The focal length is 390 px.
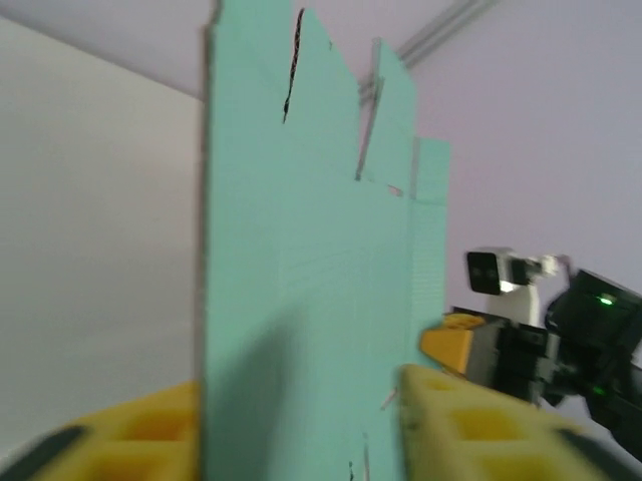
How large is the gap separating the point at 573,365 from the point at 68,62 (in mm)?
631

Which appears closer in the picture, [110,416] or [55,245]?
[110,416]

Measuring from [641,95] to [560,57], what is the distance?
0.14m

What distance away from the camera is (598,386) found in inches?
14.00

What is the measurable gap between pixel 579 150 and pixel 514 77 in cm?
17.2

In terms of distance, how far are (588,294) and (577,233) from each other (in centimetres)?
32.7

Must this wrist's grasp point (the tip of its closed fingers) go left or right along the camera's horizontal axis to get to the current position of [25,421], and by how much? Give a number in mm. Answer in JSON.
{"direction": "left", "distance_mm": 195}

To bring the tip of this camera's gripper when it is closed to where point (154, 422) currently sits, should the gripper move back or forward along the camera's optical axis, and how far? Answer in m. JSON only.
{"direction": "back", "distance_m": 0.020}

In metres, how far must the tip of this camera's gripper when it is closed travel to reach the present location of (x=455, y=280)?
0.70

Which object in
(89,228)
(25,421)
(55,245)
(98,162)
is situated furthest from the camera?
(98,162)

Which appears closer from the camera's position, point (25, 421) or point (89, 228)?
point (25, 421)

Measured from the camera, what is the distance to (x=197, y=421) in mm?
66

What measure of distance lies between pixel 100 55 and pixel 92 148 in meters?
0.18

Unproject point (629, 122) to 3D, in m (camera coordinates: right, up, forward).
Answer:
(0.491, 0.185, 0.613)

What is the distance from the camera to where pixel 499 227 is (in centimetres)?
70.6

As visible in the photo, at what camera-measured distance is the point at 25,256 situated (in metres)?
0.31

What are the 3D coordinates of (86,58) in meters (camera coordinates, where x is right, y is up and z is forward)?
(-0.288, 0.227, 0.486)

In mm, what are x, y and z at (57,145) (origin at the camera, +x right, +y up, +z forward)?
(-259, 94, 388)

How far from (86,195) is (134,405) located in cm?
37.7

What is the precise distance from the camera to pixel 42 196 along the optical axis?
0.35 metres

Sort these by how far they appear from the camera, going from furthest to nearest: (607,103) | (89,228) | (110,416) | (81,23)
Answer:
(607,103)
(81,23)
(89,228)
(110,416)

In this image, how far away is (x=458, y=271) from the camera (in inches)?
29.04

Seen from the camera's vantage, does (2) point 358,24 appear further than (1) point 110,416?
Yes

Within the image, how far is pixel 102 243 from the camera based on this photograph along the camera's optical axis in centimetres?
37.3

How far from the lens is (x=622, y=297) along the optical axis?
361mm

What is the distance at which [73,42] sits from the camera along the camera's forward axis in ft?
1.58

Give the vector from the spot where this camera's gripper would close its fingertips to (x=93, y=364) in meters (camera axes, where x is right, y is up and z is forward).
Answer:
(-0.180, -0.064, 0.218)
